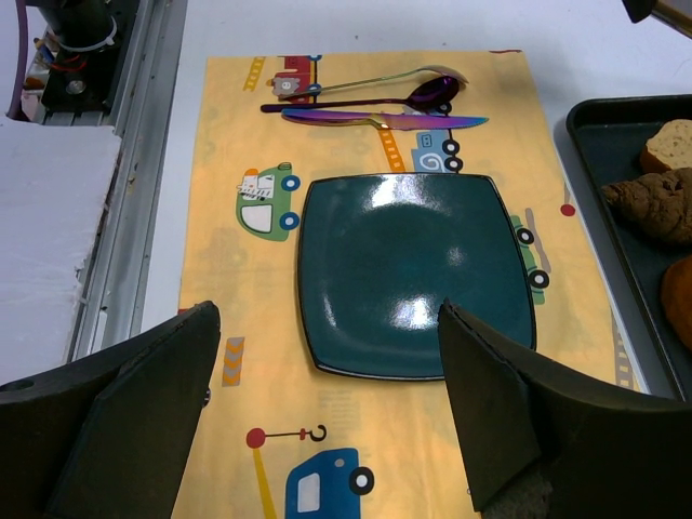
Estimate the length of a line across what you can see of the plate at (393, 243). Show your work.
Physical size: about 18.5 cm
Opposite edges: (299, 281), (526, 272)
Apparent size = sqrt((526 - 299)^2 + (281 - 272)^2) = 227 px
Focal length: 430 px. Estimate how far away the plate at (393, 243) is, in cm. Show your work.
Distance from the camera = focal length * physical size / apparent size = 430 * 18.5 / 227 = 35.0 cm
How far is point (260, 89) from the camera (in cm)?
46.3
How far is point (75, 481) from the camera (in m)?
0.070
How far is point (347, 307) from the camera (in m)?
0.333
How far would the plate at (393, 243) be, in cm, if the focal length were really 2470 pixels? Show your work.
Distance from the camera = focal length * physical size / apparent size = 2470 * 18.5 / 227 = 201.3 cm
